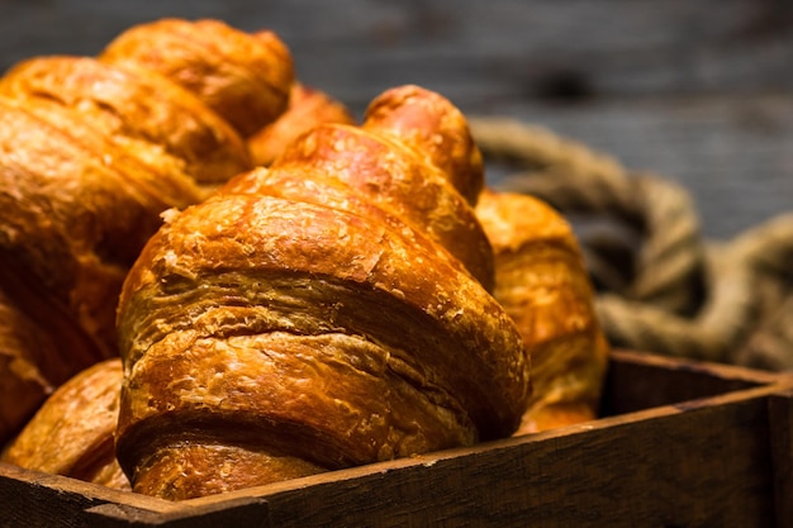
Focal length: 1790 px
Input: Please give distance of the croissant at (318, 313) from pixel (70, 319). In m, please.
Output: About 0.088 meters
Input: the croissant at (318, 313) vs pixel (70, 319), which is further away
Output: Pixel (70, 319)
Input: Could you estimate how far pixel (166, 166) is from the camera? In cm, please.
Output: About 42.7 centimeters
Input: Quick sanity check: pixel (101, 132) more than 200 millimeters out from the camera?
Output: Yes
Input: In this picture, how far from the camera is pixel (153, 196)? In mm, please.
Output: About 419 millimeters
